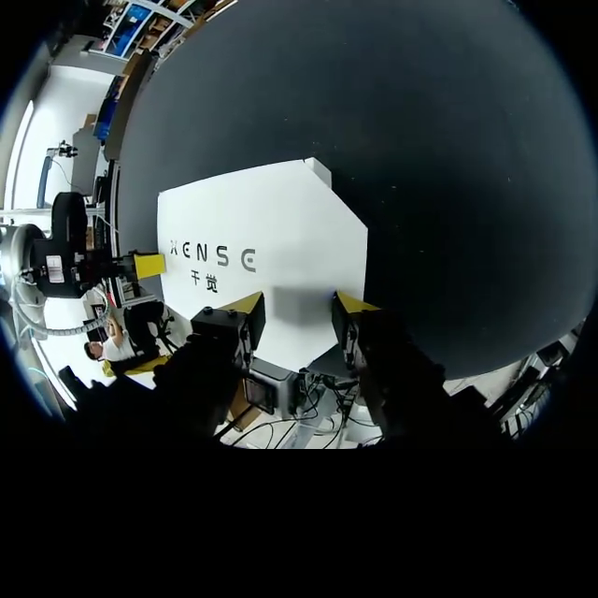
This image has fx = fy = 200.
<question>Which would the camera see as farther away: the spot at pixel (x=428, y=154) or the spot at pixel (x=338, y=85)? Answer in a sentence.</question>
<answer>Comparing the spot at pixel (x=338, y=85) and the spot at pixel (x=428, y=154), the more distant object is the spot at pixel (x=338, y=85).</answer>
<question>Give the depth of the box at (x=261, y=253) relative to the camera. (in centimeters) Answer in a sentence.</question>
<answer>In this image, the depth of the box at (x=261, y=253) is roughly 12.3 cm.</answer>
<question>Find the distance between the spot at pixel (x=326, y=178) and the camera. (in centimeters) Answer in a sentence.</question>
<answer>The spot at pixel (x=326, y=178) has a depth from the camera of 13.0 cm.</answer>
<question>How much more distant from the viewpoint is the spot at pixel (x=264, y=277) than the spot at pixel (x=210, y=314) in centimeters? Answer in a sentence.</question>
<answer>Taking the spot at pixel (x=210, y=314) as the reference, the spot at pixel (x=264, y=277) is farther away by 4.6 cm.</answer>
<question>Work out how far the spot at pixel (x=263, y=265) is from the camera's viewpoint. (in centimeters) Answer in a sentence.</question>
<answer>Relative to the camera, the spot at pixel (x=263, y=265) sits at a depth of 12.3 cm.</answer>
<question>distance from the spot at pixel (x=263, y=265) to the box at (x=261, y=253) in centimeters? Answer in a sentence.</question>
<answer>A straight line from the spot at pixel (x=263, y=265) to the box at (x=261, y=253) would be 0.8 cm long.</answer>
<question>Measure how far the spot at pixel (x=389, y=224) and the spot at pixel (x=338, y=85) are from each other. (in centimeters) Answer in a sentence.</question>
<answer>The real-world distance between the spot at pixel (x=389, y=224) and the spot at pixel (x=338, y=85) is approximately 12.4 cm.</answer>
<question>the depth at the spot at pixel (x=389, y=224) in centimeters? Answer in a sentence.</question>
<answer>The picture puts the spot at pixel (x=389, y=224) at a depth of 12.5 cm.</answer>
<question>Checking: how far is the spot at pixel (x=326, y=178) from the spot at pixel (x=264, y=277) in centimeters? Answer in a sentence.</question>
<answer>The 3D distance between the spot at pixel (x=326, y=178) and the spot at pixel (x=264, y=277) comes to 7.7 cm.</answer>
